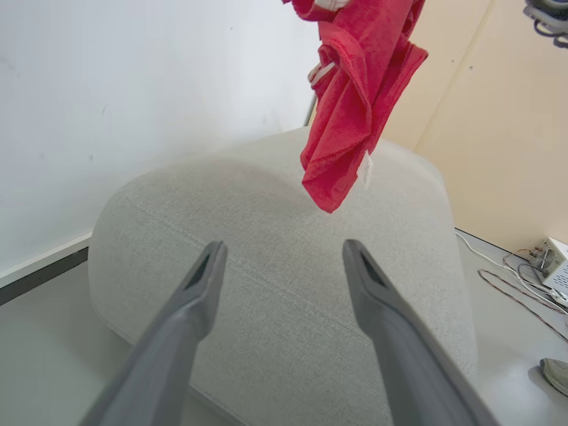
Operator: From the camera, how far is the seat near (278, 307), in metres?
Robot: The seat near (278, 307) sits about 0.323m away.
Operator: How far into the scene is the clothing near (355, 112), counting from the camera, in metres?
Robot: Around 0.266m.
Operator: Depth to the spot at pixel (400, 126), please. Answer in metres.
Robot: Roughly 1.477m.
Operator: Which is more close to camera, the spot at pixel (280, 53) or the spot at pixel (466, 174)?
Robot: The nearer one is the spot at pixel (280, 53).
